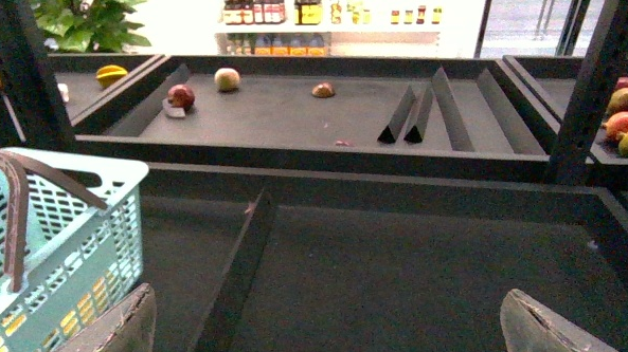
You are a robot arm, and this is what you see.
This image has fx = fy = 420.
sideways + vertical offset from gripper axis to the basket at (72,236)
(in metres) Left 0.24 metres and down 0.18 metres.
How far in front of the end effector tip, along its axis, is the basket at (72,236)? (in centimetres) Approx. 29 centimetres.
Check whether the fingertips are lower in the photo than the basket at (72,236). Yes.
